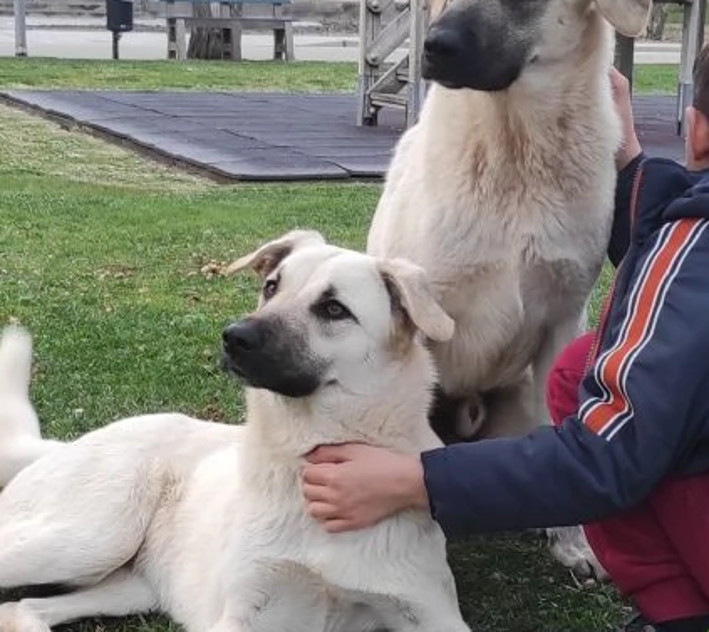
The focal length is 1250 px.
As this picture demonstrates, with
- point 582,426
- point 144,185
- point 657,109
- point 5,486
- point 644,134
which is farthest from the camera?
point 657,109

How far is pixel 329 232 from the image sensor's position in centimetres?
775

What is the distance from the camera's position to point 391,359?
3046 mm

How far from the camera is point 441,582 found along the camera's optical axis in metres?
2.93

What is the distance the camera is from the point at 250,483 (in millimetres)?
3055

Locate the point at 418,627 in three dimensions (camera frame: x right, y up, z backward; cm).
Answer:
(15, -72, -287)

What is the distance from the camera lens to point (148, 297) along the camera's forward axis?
6.36 metres

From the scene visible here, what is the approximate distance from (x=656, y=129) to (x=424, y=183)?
30.5ft

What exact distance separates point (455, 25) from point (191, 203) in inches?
211

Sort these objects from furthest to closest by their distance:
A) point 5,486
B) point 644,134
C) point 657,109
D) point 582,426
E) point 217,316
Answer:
point 657,109 > point 644,134 > point 217,316 > point 5,486 > point 582,426

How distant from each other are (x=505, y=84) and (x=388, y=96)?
376 inches

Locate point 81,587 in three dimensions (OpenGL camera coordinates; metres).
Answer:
(-0.72, -0.71, -3.26)

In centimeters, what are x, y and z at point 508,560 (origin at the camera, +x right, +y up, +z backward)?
(45, -72, -368)

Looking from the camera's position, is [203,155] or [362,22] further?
[362,22]

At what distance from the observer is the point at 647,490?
2585mm

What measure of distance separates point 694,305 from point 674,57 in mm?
26287

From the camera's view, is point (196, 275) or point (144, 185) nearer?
point (196, 275)

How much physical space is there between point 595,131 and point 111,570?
1896 millimetres

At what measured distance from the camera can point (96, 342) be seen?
542 cm

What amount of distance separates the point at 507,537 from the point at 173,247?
161 inches

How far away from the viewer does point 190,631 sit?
9.98ft

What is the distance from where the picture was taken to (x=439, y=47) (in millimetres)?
3638

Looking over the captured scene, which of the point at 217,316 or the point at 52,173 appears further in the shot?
the point at 52,173
